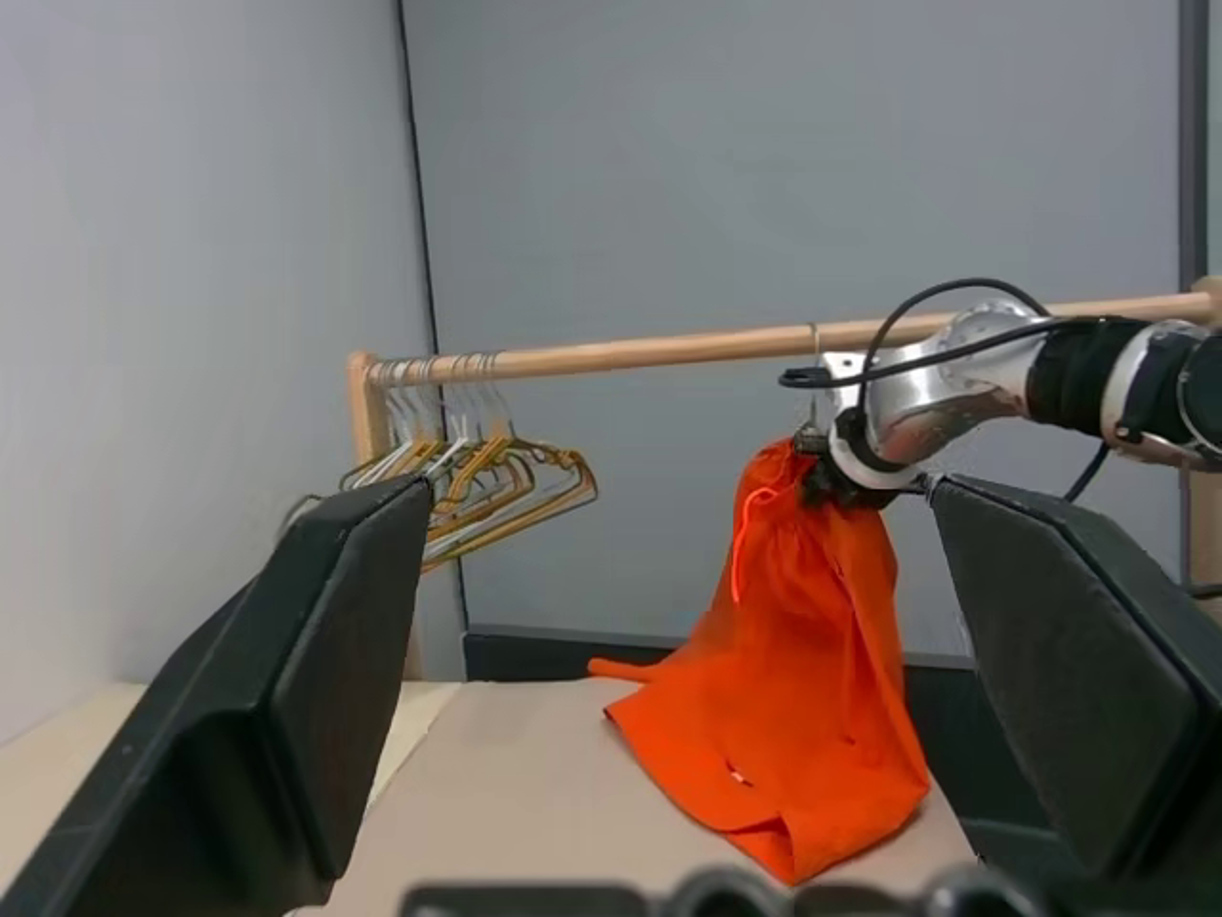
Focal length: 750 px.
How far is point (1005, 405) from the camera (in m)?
0.410
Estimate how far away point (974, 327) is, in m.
0.433
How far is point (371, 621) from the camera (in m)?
0.081
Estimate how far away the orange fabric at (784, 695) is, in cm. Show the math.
True size ≈ 22.5 cm
Edges: (691, 814), (894, 558)
Apparent size = √((894 - 691)² + (814 - 558)²) = 327 px
Distance from the camera = focal length × true size / apparent size = 750 × 22.5 / 327 = 51.6 cm
